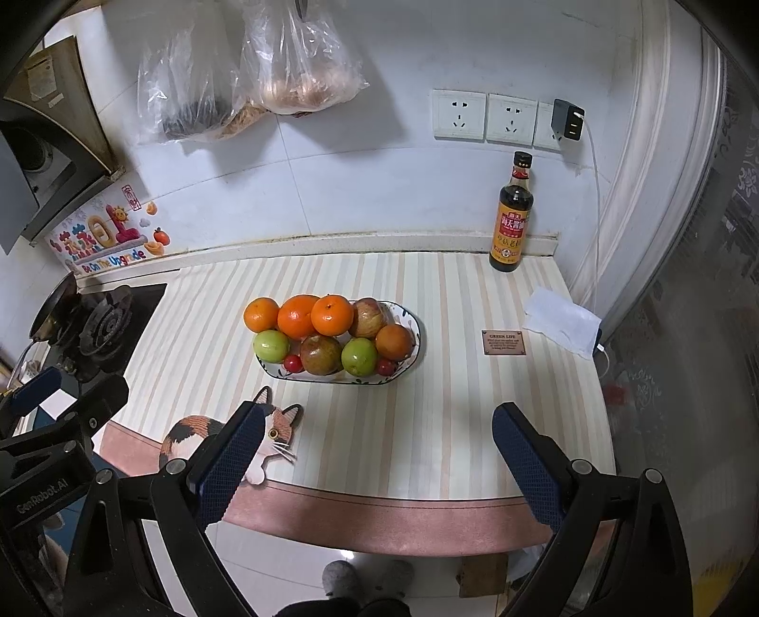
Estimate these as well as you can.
the sauce bottle located at (x=515, y=206) → the plate located at (x=402, y=315) length (inches): 11.0
required jaw opening for the green apple located at (x=359, y=352) (inches): 2.0
